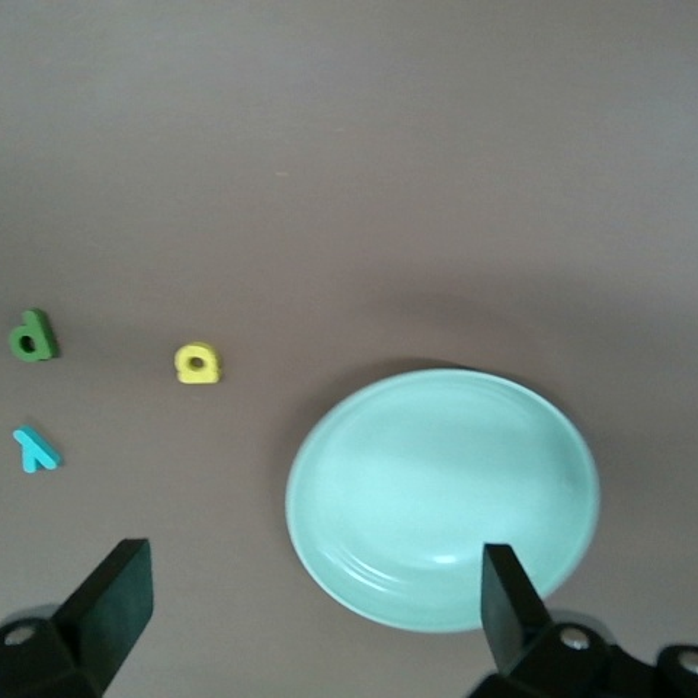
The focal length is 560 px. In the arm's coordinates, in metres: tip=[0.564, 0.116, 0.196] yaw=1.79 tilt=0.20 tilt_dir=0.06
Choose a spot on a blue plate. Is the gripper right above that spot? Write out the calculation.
Blue plate: at (436, 464)
Going straight down, the gripper lands at: (347, 349)
Offset right in the image ≈ 0.058 m
Offset up in the image ≈ -0.080 m
Image right, in the arm's axes = (cos(yaw), sin(yaw)) = (cos(1.79), sin(1.79)) = (-0.217, 0.976)
Image up, in the arm's axes = (-sin(yaw), cos(yaw)) = (-0.976, -0.217)
Move = offset right · image right + offset up · image up = 0.058 · (-0.217, 0.976) + (-0.080) · (-0.976, -0.217) = (0.065, 0.074) m
Target = tip + move = (0.564, 0.116) + (0.065, 0.074) = (0.629, 0.190) m
Distance to move = √(0.065² + 0.074²) = 0.098 m
Lined up (within 0.02 m)? 0.098 ≥ 0.02, so no
